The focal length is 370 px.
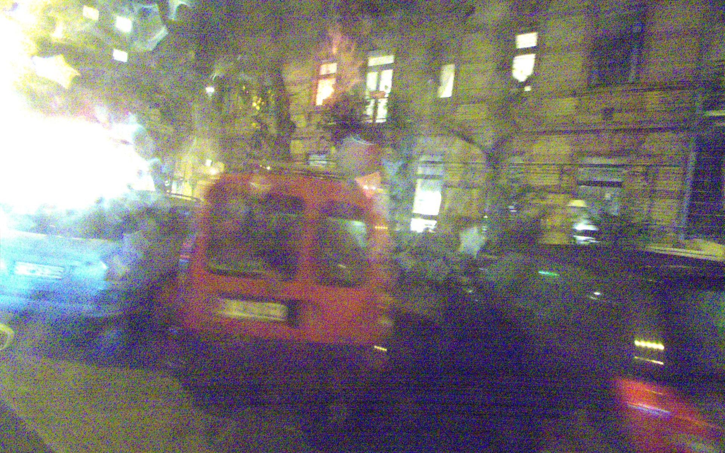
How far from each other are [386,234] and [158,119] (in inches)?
531

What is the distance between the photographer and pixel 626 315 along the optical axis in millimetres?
1682

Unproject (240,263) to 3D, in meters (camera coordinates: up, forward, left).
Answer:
(-0.22, 3.09, 1.02)

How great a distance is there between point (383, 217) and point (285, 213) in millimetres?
670

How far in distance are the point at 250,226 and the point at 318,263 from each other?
1.68 feet

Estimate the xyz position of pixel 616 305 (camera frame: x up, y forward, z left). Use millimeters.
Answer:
(-308, 1721, -1165)

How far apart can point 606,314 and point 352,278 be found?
1782 mm

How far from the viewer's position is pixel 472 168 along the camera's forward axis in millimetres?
11066

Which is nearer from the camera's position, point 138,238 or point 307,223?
point 307,223

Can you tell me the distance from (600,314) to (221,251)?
233 cm

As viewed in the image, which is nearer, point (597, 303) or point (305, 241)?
point (597, 303)

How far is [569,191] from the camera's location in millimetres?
9953

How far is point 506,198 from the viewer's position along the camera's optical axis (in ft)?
22.7

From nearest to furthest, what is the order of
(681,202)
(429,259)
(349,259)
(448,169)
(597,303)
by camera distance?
(597,303)
(349,259)
(429,259)
(681,202)
(448,169)

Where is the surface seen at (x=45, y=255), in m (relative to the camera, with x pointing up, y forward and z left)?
(-0.18, 3.53, 3.02)

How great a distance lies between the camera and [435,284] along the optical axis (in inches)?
292

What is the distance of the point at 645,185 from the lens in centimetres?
909

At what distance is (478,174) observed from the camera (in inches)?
442

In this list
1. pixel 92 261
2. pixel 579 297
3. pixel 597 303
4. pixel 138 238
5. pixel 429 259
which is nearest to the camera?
pixel 597 303

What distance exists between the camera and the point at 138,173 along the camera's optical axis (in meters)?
33.8

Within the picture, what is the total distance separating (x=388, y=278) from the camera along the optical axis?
8.47 ft

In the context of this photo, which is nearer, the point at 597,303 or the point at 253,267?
the point at 597,303

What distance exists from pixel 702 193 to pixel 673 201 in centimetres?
55
